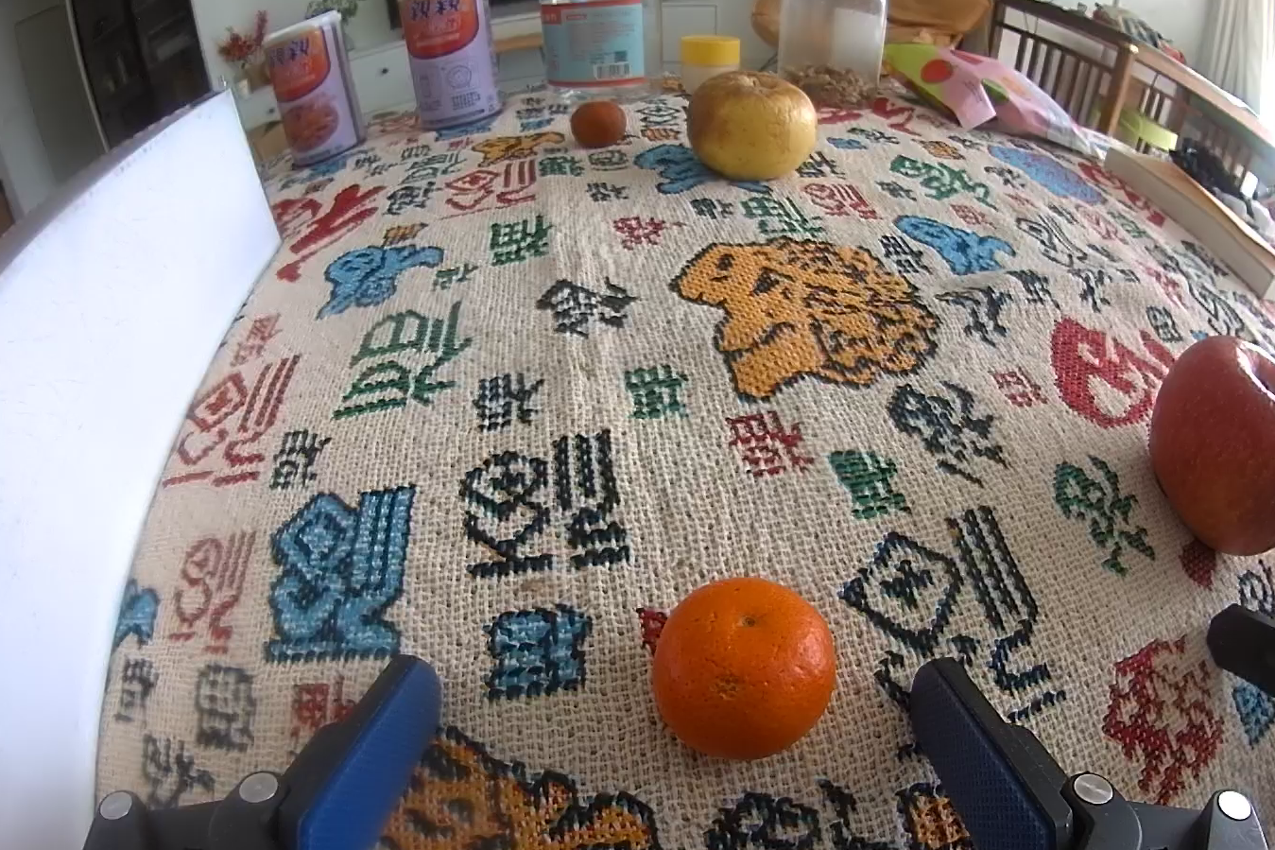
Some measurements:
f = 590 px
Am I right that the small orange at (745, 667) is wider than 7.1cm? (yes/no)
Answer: No.
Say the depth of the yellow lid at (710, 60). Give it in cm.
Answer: About 34.6cm.
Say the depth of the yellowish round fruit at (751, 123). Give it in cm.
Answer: About 22.5cm.
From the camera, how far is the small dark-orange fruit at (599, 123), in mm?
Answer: About 279mm.
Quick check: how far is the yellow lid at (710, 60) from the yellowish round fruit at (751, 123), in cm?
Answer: About 19.8cm.
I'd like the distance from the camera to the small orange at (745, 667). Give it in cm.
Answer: About 9.2cm.
